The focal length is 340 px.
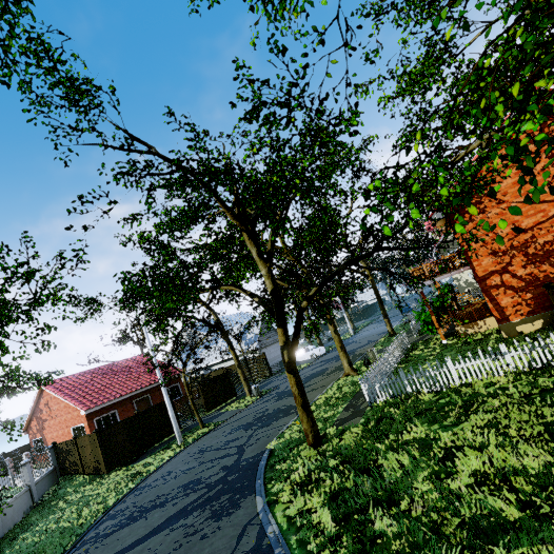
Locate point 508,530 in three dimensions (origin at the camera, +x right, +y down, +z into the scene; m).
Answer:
(3.68, 4.08, 5.61)

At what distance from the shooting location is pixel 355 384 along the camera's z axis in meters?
18.9

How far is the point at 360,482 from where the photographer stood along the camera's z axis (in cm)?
799

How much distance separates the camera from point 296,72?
24.5ft

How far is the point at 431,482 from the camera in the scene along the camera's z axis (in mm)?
7694

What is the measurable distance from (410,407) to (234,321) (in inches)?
1693

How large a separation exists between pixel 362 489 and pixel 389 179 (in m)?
7.28

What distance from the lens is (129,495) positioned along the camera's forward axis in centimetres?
1430

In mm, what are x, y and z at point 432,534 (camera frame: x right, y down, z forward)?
(2743, 4611, 6137)

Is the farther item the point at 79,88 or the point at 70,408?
the point at 70,408

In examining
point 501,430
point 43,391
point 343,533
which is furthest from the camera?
point 43,391

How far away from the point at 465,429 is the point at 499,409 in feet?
4.28

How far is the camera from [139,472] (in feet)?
55.5

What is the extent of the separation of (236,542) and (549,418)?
8.01 metres

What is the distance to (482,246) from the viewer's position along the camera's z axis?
16785mm

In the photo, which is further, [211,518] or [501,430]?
[211,518]

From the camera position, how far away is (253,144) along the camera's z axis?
14153mm

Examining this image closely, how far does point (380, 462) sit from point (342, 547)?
9.59 ft

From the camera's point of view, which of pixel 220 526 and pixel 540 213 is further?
pixel 540 213

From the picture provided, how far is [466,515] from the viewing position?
6185 mm

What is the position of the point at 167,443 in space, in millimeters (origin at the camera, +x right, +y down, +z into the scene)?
(-7176, 10884, 21222)

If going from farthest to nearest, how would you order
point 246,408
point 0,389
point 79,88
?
point 246,408
point 0,389
point 79,88

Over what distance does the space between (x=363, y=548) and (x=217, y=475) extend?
799 cm
